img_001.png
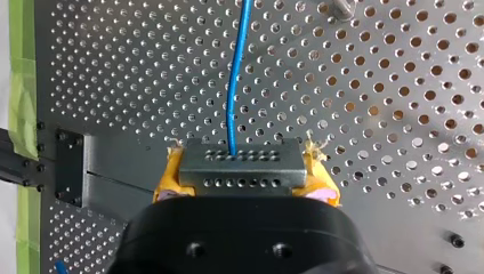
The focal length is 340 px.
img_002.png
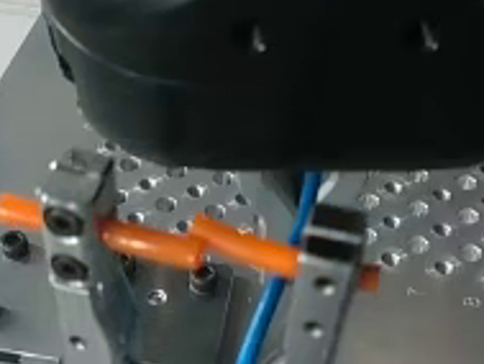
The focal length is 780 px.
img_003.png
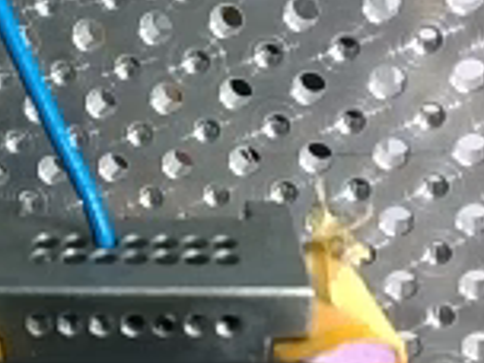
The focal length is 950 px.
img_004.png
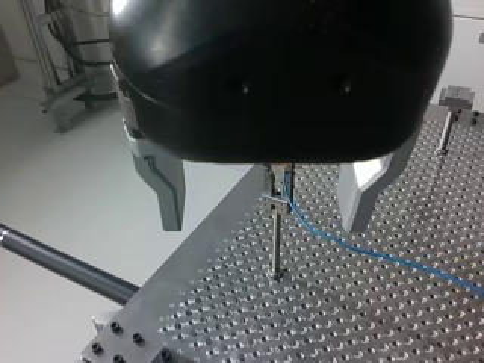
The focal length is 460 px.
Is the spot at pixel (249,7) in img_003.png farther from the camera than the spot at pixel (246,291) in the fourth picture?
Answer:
no
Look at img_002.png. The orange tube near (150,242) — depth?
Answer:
8.0 cm
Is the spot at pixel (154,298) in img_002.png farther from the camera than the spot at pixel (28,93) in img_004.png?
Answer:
no
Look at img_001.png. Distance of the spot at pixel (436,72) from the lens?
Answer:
28.1 cm
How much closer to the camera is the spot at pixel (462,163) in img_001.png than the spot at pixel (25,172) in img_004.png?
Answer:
160.8 cm
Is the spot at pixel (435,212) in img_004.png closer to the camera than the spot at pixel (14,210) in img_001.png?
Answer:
no
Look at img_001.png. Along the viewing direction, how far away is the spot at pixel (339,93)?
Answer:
31.3 cm
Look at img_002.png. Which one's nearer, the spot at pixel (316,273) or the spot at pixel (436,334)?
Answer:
the spot at pixel (316,273)
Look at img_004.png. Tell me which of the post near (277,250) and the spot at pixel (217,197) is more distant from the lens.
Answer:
the spot at pixel (217,197)
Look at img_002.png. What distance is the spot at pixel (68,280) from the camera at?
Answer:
8.4 cm
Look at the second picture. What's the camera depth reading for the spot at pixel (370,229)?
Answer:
30.9 cm
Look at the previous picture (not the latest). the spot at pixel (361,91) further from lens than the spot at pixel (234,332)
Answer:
yes
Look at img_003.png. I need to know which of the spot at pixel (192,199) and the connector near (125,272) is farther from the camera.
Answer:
the spot at pixel (192,199)
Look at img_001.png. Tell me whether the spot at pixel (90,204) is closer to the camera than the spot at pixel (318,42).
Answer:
no
